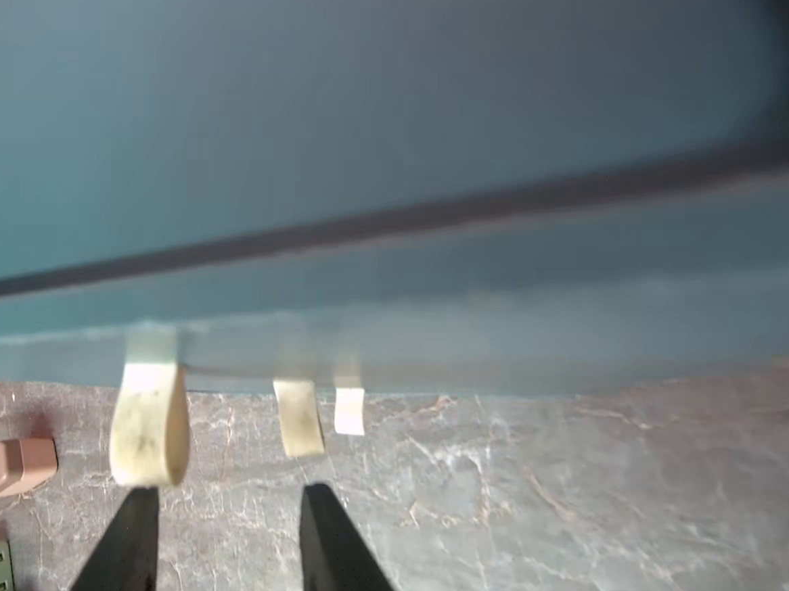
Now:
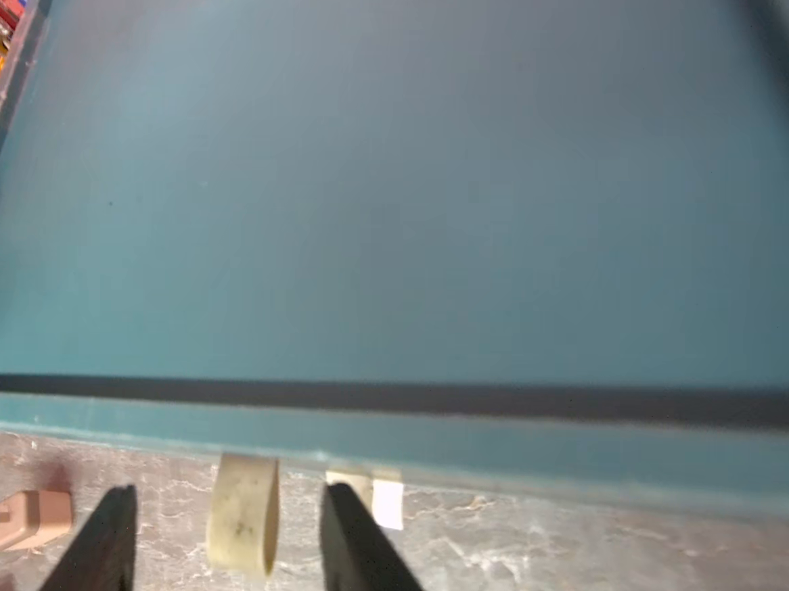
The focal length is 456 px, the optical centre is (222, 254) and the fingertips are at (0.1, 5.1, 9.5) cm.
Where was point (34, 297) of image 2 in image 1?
out of view
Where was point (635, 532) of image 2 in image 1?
[591, 413]
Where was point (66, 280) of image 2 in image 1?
out of view
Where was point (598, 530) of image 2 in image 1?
[556, 415]
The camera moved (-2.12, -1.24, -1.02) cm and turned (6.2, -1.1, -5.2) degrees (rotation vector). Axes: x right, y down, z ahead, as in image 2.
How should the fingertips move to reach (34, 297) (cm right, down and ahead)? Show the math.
Same point in image 1: out of view, so can't triangulate
Estimated depth ≈ 10.8 cm
Right of the camera = (x - centre x) * depth / focal length = (34 - 222) * 10.8 / 456 = -4.5 cm
Down from the camera = (y - centre y) * depth / focal length = (297 - 254) * 10.8 / 456 = 1.0 cm
From the fingertips = (right, down, depth) - fingertips = (-4.5, 1.0, 10.8) - (0.1, 5.1, 9.5) = (-4.6, -4.1, 1.3) cm
Between the fingers? no
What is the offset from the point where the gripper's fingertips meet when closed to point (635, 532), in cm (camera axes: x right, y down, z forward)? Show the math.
Same point in image 1: (591, 413)
Lens distortion: small
With the camera's turn undone = (591, 413) rotated by (-6.2, 1.1, 5.2) degrees = (605, 510)
Disparity in x = 605 - 635 = -30 px
Pixels from centre = 605 - 222 = 383 px
Depth = (focal length * move right - pixels from centre * move ahead) / disparity = (456 * (-2.12) - 383 * (-1.02)) / (-30) = (-966.72 - (-390.66)) / (-30) = -576.06 / (-30) = 19.2 cm
Right of the camera ≈ 17.5 cm
Down from the camera ≈ 11.0 cm
From the fingertips = (right, down, depth) - fingertips = (17.5, 11.0, 19.2) - (0.1, 5.1, 9.5) = (17.4, 5.9, 9.7) cm
Between the fingers? no
